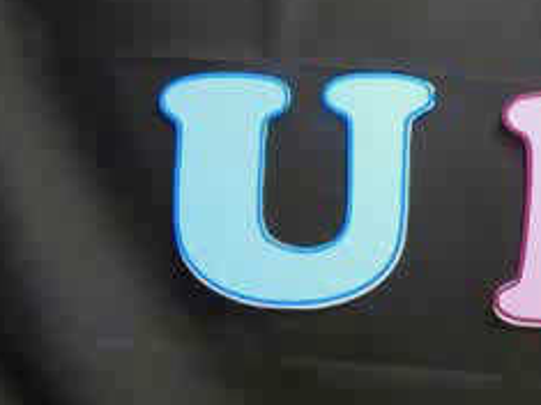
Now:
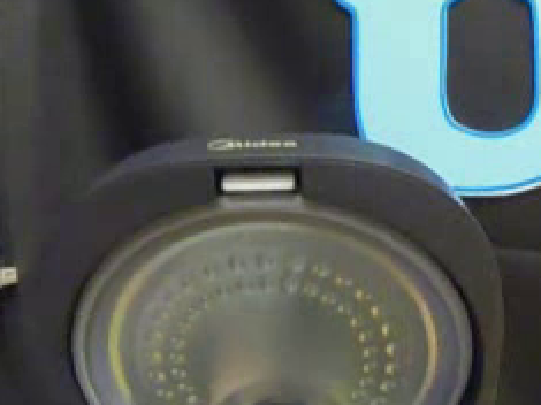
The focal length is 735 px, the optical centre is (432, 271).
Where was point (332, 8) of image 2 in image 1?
[158, 118]
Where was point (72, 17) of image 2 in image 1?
out of view
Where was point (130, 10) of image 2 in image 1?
out of view
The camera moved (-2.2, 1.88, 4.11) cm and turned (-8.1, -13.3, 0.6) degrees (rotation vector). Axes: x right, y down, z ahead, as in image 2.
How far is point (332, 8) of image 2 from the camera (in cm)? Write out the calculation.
In image 1: (158, 118)
Lens distortion: too large to triangulate
Estimated depth: about 83.4 cm
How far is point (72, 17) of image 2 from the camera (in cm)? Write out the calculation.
In image 1: out of view, so can't triangulate
Estimated depth: about 89.7 cm
